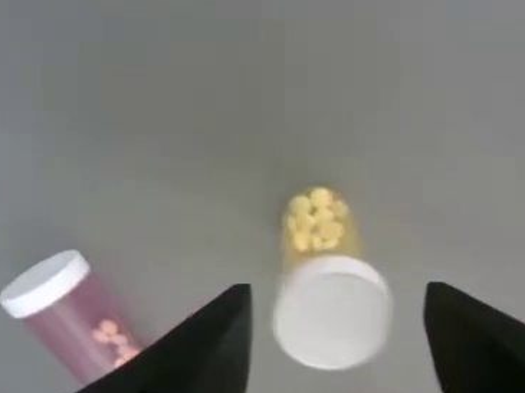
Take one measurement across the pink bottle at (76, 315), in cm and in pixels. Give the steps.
Real span ≈ 2.7 cm
Opposite edges: (39, 339), (107, 295)
Apparent span = √((107 - 39)² + (339 - 295)²) = 81 px
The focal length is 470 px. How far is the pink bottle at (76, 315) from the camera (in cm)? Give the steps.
Depth = focal length × real span / apparent span = 470 × 2.7 / 81 = 15.7 cm
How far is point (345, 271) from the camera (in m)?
0.089
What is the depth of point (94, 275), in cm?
15.2
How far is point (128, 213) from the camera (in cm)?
15.6
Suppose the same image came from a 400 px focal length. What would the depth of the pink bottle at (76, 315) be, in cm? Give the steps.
Depth = focal length × real span / apparent span = 400 × 2.7 / 81 = 13.3 cm
